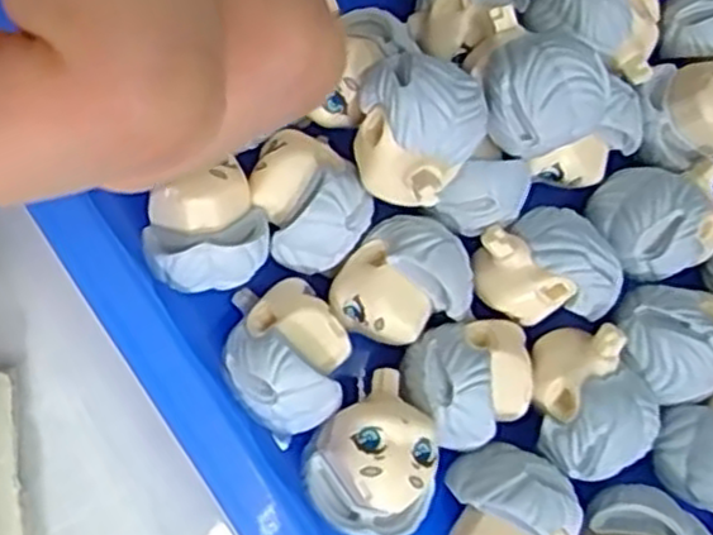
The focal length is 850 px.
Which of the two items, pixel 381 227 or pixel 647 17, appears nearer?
pixel 381 227

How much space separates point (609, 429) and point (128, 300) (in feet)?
0.301

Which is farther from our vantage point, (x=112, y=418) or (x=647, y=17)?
(x=647, y=17)

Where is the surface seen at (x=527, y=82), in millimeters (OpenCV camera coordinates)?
(31, -35, 163)

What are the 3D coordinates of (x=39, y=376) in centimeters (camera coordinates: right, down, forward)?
(-6.5, 2.2, 16.8)

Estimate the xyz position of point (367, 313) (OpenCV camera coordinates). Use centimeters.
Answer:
(0.2, 0.9, 16.7)

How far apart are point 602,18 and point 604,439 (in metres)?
0.086

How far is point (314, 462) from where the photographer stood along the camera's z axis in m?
0.164

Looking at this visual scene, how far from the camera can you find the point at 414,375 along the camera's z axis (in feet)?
0.549

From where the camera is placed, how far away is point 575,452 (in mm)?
172

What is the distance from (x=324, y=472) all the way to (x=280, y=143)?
64 millimetres

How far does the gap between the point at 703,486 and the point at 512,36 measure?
94 millimetres

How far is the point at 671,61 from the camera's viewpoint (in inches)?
7.84

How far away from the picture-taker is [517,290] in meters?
0.177

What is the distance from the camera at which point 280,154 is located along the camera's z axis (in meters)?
0.166

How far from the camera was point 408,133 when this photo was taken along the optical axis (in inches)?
6.12

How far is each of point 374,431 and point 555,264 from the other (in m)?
0.050

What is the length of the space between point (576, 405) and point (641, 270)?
0.107 feet

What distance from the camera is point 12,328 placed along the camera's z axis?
6.60 inches

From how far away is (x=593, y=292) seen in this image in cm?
17.5
